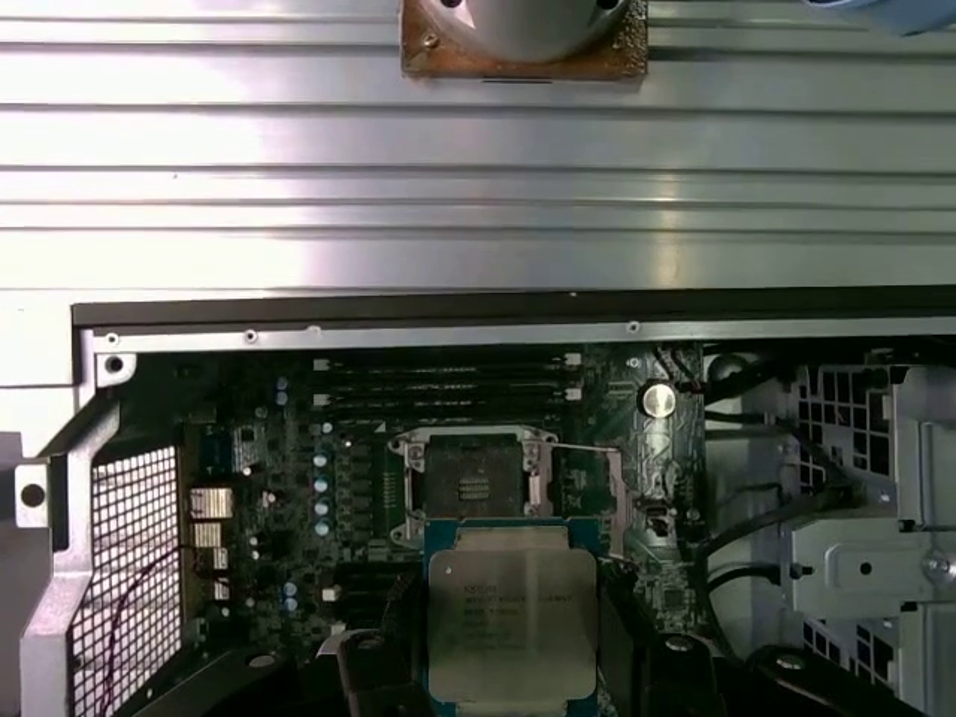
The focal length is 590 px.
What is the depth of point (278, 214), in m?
0.382
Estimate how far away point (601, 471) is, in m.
0.363
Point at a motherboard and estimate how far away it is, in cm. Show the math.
Position in the image: (336, 448)
Endpoints: (193, 509), (703, 490)
Span in the image = √((703 - 193)² + (509 - 490)²) = 510 px
Physical span ≈ 30.1 cm
Distance from the camera = focal length · physical span / span in the image = 590 · 30.1 / 510 = 34.8 cm
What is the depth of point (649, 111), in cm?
38.6
